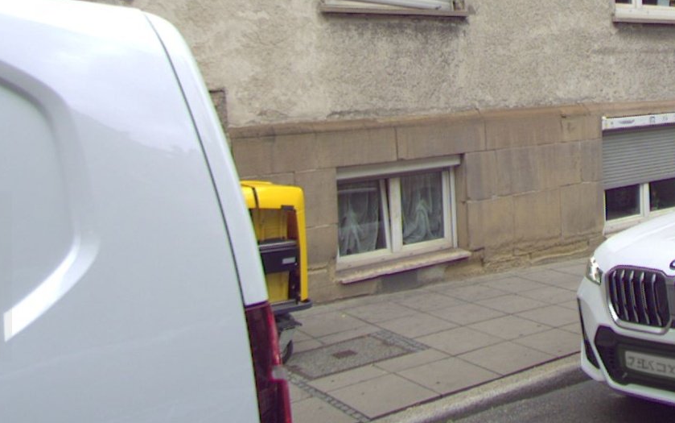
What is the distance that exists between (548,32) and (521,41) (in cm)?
39

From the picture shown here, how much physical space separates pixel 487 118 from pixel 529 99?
2.30ft

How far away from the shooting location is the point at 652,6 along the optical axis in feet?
30.5

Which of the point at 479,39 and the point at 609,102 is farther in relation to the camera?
the point at 609,102

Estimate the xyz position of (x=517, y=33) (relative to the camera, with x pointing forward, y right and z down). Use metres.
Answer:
(8.02, 1.91, -1.77)

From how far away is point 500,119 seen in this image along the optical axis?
786 centimetres

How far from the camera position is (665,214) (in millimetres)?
4714

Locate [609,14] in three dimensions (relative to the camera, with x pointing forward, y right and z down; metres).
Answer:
(8.71, 3.17, -2.15)

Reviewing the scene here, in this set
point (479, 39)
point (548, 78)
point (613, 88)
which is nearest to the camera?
point (479, 39)

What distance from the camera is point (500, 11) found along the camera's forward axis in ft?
25.7

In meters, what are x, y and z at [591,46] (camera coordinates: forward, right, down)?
(8.58, 2.91, -1.77)

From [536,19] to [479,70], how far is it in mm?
967

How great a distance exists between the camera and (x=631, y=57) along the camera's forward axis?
8.94 meters

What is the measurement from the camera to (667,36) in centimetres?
924

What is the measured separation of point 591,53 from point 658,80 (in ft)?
4.03

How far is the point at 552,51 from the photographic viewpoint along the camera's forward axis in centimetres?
828

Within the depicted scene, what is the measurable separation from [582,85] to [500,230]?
1.97 m

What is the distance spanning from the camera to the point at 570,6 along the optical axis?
8.36 meters

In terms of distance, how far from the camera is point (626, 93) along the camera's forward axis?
8930mm

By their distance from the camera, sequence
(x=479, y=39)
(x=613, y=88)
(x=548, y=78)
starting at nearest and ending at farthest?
(x=479, y=39), (x=548, y=78), (x=613, y=88)

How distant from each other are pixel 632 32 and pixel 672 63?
83 cm

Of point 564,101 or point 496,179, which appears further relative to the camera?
point 564,101
